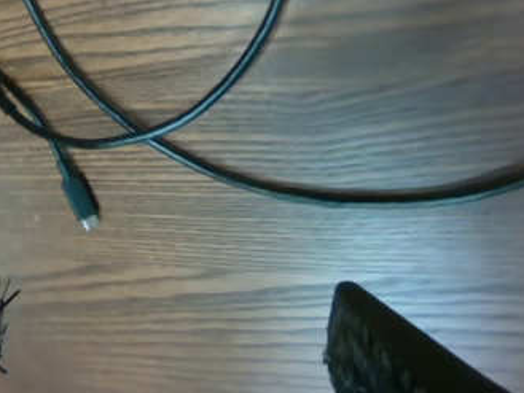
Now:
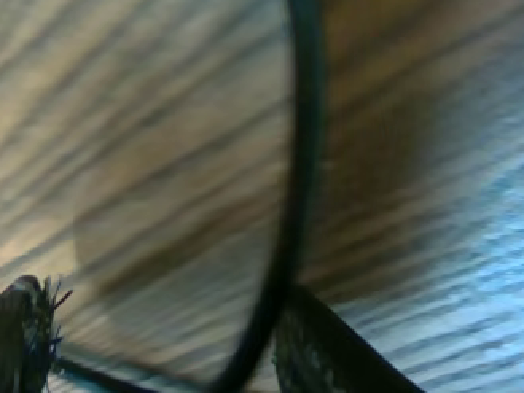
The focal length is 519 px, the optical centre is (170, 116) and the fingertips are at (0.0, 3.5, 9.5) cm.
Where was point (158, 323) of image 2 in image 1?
[146, 91]
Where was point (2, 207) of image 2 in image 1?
[103, 7]
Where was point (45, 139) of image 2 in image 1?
out of view
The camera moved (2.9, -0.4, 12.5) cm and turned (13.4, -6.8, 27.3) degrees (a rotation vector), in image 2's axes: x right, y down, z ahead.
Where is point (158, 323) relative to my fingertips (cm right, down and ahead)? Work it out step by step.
Same point in image 1: (146, 91)
Lens distortion: small
Without the rotation = (146, 91) rotated by (-13.4, 6.8, -27.3) degrees = (226, 209)
Shift in y = 209 - 323 = -114 px
Pixels from centre = 209 - 116 = 93 px
Depth = (focal length * move down - pixels from centre * move ahead) / shift = (519 * (-0.4) - 93 * 12.5) / (-114) = (-207.6 - 1162.5) / (-114) = -1370.1 / (-114) = 12.0 cm
Right of the camera = (x - centre x) * depth / focal length = (158 - 170) * 12.0 / 519 = -0.3 cm
Down from the camera = (y - centre y) * depth / focal length = (323 - 116) * 12.0 / 519 = 4.8 cm
From the fingertips = (right, down, depth) - fingertips = (-0.3, 4.8, 12.0) - (0.0, 3.5, 9.5) = (-0.3, 1.3, 2.5) cm
Between the fingers? no
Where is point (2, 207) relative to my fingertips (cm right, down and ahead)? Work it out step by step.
Same point in image 1: (103, 7)
Lens distortion: small
Without the rotation = (103, 7) rotated by (-13.4, 6.8, -27.3) degrees = (150, 153)
Shift in x = 150 - 2 = 148 px
Pixels from centre = 150 - 170 = -20 px
Depth = (focal length * move right - pixels from centre * move ahead) / shift = (519 * 2.9 - (-20) * 12.5) / 148 = (1505.1 - (-250)) / 148 = 1755.1 / 148 = 11.9 cm
Right of the camera = (x - centre x) * depth / focal length = (2 - 170) * 11.9 / 519 = -3.9 cm
Down from the camera = (y - centre y) * depth / focal length = (207 - 116) * 11.9 / 519 = 2.1 cm
From the fingertips = (right, down, depth) - fingertips = (-3.9, 2.1, 11.9) - (0.0, 3.5, 9.5) = (-3.9, -1.4, 2.4) cm
Between the fingers? no
